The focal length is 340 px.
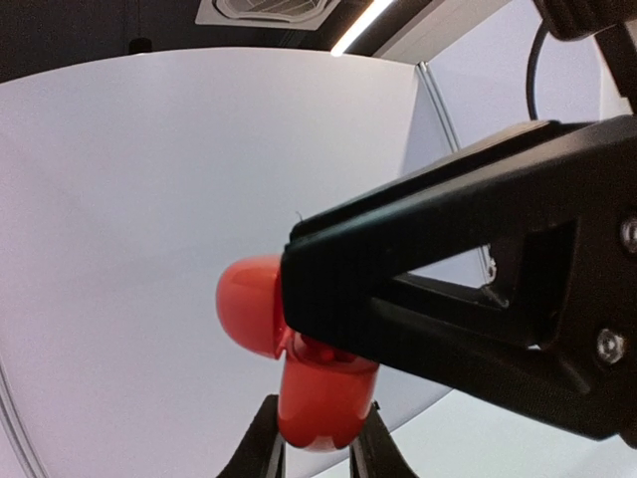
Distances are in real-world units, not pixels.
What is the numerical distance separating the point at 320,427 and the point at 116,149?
61.7 cm

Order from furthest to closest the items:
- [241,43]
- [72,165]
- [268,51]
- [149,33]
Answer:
1. [241,43]
2. [149,33]
3. [268,51]
4. [72,165]

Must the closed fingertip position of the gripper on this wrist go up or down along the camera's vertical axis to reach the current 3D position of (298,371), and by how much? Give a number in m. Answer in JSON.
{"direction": "up", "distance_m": 0.025}

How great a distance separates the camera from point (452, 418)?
25.21 inches

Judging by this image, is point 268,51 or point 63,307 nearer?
point 63,307

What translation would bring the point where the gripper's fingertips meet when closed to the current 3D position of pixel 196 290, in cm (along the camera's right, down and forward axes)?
(-20.8, 4.6, 46.6)

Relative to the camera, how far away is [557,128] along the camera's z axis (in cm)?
5.5

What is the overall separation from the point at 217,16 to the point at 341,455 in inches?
92.52

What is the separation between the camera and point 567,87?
596 mm

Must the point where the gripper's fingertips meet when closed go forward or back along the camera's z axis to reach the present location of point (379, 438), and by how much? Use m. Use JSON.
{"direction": "back", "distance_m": 0.024}

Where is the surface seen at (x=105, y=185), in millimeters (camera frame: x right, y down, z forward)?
(-369, -84, 511)

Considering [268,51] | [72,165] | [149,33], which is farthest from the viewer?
[149,33]

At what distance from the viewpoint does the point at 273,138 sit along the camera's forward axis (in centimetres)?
67.2

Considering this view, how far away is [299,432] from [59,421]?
629 mm

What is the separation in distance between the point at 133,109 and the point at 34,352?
0.475 metres

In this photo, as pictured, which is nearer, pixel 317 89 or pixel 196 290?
pixel 196 290

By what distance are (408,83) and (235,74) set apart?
0.522m

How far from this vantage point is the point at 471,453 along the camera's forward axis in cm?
49.8

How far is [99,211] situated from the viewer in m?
0.501

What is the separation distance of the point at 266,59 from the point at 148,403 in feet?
2.429

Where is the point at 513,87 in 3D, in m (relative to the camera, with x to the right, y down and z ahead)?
(0.515, -0.382, 0.727)

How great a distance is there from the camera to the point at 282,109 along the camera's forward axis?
693 millimetres

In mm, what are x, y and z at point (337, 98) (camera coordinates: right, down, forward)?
(52, -325, 770)

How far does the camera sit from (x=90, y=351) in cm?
45.9

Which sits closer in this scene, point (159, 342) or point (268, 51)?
point (159, 342)

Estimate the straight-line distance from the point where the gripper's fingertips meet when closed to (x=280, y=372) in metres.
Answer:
0.554

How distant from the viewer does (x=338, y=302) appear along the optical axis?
0.056m
